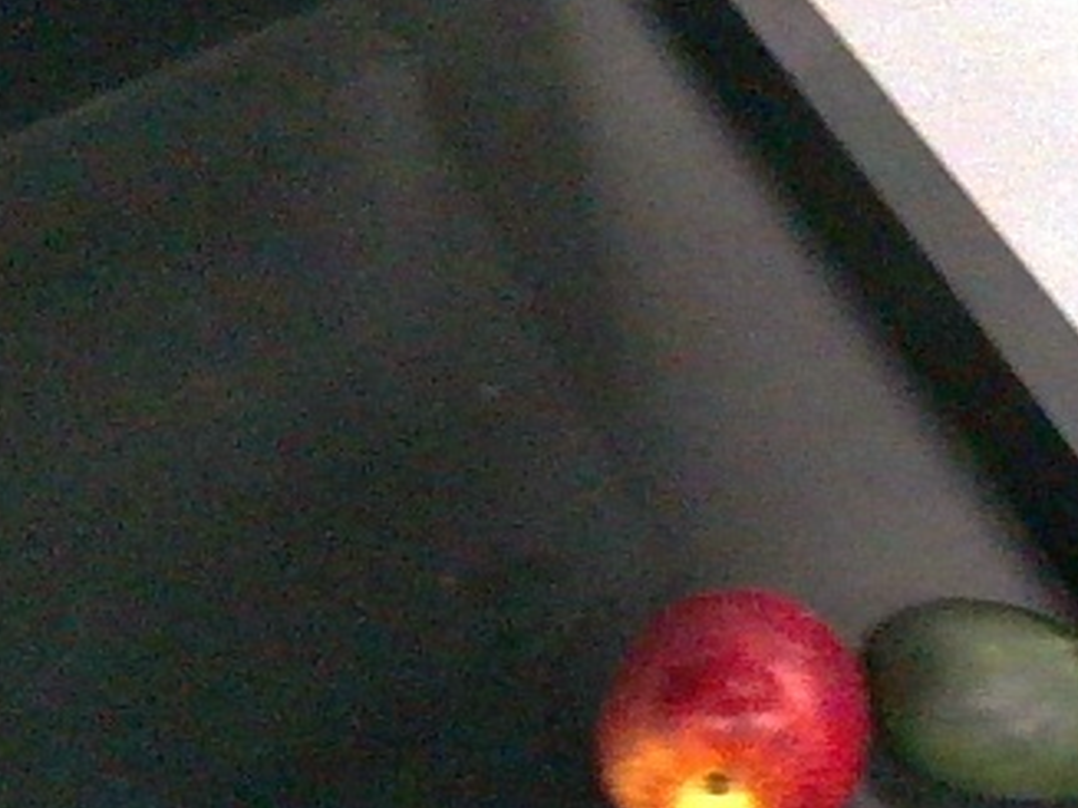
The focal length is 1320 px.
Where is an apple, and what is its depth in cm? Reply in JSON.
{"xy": [733, 727], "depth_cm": 36.2}
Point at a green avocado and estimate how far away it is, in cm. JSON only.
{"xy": [997, 700], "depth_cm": 37.9}
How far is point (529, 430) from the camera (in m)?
0.52
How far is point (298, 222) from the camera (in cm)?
58.5
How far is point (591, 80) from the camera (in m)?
0.60
